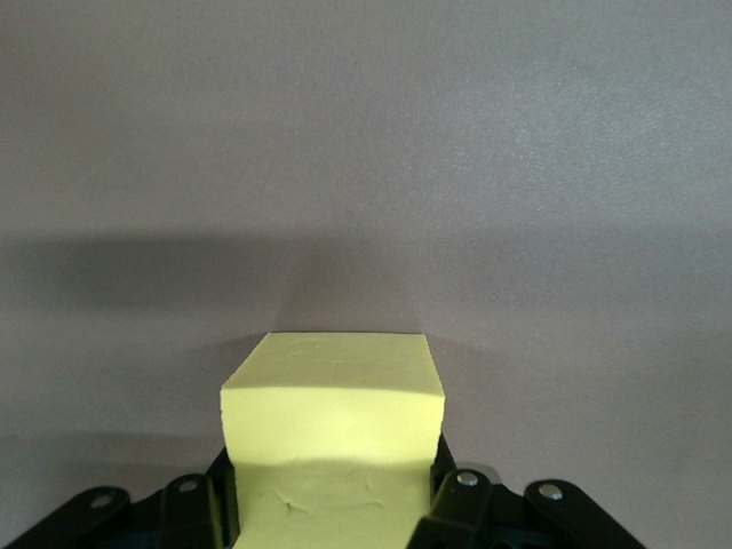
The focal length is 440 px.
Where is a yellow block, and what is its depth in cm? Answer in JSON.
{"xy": [332, 416], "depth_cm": 11.9}
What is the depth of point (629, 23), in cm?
15.8
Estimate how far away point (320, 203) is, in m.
0.170
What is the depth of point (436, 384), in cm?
12.6
